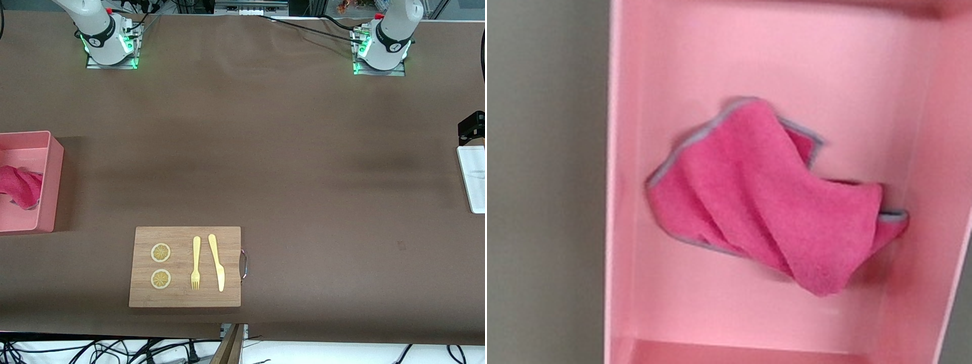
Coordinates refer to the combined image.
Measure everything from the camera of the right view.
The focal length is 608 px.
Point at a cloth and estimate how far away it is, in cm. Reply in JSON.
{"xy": [770, 203], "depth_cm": 46.0}
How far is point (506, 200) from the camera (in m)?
0.508
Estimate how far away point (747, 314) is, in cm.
54.0
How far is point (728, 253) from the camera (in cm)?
51.1
